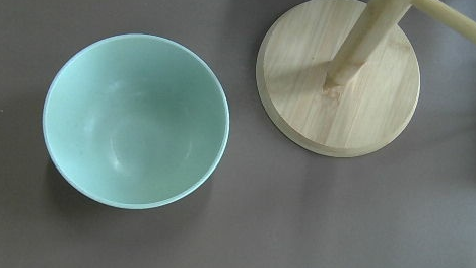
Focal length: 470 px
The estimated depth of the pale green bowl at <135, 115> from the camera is 392 mm.
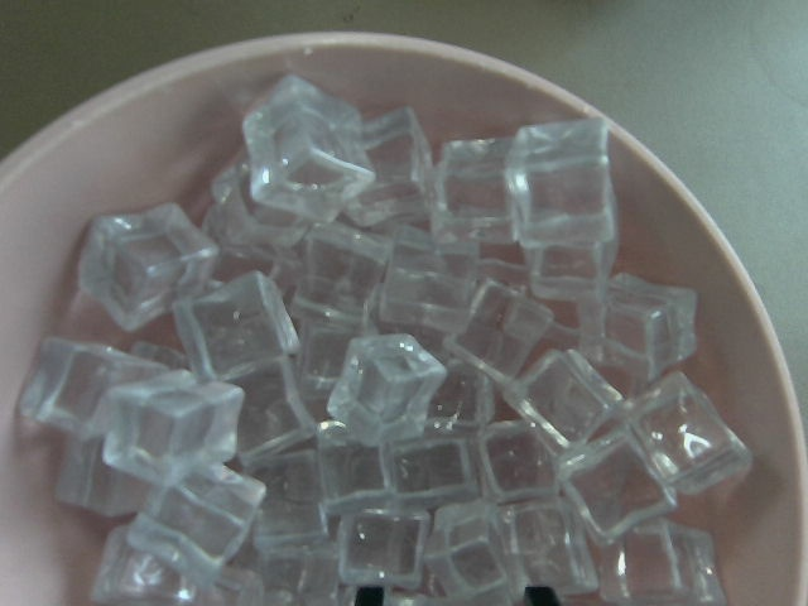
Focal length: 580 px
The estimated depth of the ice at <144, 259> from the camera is 150 mm.
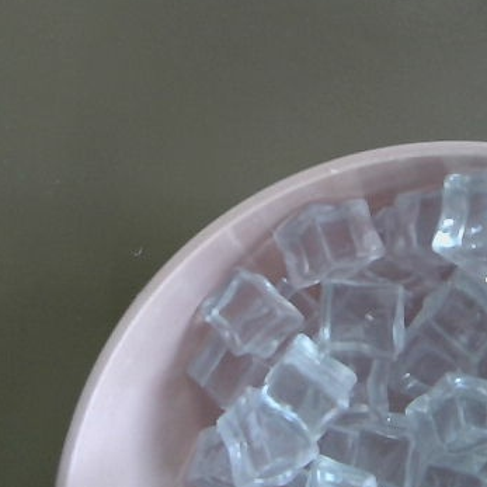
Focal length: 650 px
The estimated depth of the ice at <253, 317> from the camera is 207 mm.
